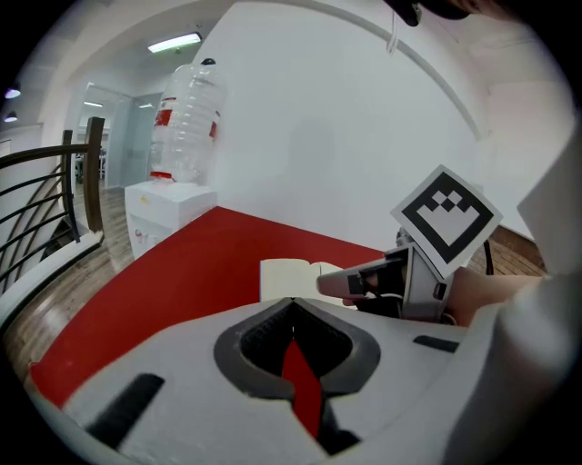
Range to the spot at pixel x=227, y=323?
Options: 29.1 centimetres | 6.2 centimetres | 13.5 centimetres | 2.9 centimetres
6.2 centimetres
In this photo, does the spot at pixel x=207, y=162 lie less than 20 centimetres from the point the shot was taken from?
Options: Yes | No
No
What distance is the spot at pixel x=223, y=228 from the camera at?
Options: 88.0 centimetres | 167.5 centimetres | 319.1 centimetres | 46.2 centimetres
46.2 centimetres
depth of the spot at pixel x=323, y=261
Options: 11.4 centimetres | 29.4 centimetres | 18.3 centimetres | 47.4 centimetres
47.4 centimetres
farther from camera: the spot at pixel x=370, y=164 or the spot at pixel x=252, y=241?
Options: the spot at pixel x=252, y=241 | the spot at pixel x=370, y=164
the spot at pixel x=370, y=164
